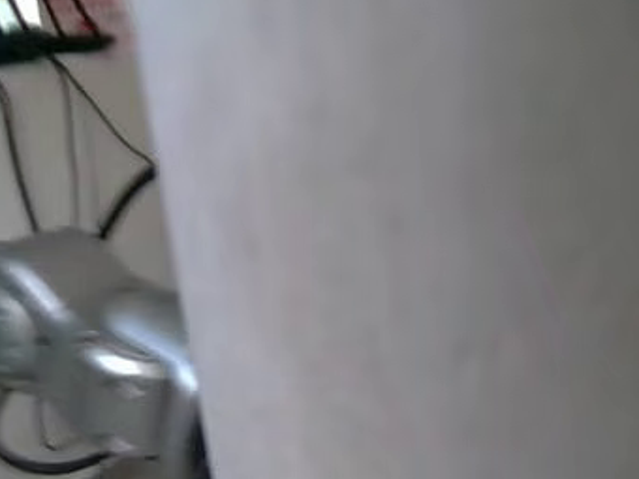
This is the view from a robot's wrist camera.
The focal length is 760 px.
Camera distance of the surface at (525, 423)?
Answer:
0.050 metres
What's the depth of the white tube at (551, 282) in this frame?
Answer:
0.047 metres
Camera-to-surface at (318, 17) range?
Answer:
0.048 metres
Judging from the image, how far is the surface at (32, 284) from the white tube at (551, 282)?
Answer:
0.277 metres
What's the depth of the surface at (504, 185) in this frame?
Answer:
0.046 metres
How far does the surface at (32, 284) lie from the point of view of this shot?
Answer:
0.296 metres
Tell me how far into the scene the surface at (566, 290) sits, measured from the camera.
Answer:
0.047 metres
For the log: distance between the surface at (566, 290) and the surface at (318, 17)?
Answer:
0.023 metres
